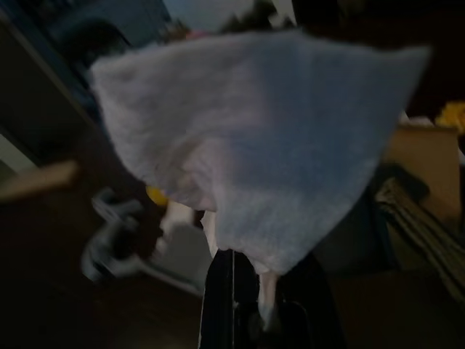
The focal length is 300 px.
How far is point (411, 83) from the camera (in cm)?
6.2
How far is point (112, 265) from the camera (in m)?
0.278
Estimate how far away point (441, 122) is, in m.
0.269
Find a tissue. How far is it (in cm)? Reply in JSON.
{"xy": [247, 138], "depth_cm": 6.5}
